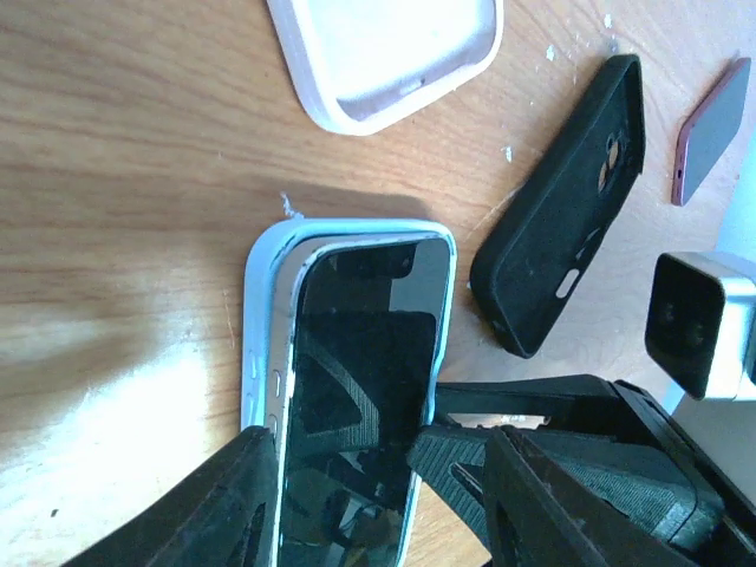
> With the camera as the reference point, is the black phone case located at x=549, y=233 farther or closer than the purple-edged phone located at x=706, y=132?
closer
> To put the black phone case located at x=549, y=233 where the purple-edged phone is, should it go right or left in the photo?
right
> Starting from the purple-edged phone, which way in the image do you go to reach the black phone case located at x=549, y=233: up or down?
down
